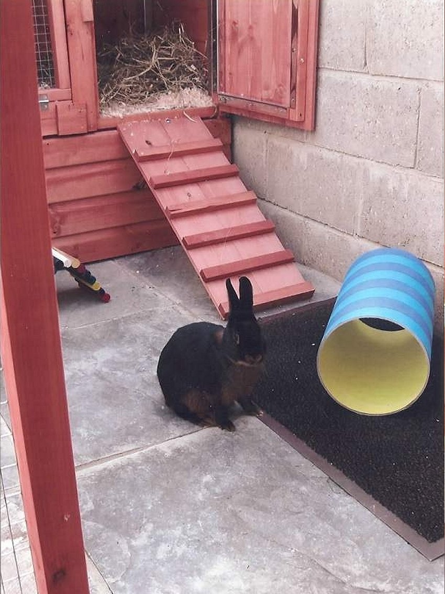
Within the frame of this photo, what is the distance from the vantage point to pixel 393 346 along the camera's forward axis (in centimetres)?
305

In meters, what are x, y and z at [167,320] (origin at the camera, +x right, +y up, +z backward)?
(-0.28, -0.12, -3.53)

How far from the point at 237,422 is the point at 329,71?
6.56 ft

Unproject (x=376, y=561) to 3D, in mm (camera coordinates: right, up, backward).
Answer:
(434, -744, -1930)

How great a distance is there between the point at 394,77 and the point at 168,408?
1.87 meters

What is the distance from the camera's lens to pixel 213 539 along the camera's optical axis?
204 cm

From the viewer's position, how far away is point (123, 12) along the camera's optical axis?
17.1ft

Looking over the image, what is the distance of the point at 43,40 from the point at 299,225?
185cm

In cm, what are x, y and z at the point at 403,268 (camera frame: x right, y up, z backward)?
(75, 12, -284)

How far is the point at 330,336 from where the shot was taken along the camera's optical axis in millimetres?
3055

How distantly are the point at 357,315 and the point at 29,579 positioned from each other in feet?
4.66

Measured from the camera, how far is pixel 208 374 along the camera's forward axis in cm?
248

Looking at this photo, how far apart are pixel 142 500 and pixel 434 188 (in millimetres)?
1953

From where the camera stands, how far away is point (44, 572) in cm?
136

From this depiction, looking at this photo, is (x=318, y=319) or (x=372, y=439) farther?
(x=318, y=319)

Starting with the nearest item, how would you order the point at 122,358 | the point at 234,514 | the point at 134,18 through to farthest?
the point at 234,514 < the point at 122,358 < the point at 134,18

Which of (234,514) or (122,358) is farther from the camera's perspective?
(122,358)

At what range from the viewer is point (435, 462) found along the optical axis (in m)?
2.34

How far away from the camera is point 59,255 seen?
3.53m

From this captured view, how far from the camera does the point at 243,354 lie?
7.55 feet

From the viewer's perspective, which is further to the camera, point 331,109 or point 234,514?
point 331,109

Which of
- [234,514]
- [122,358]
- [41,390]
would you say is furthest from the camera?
[122,358]

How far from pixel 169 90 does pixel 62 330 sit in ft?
6.25
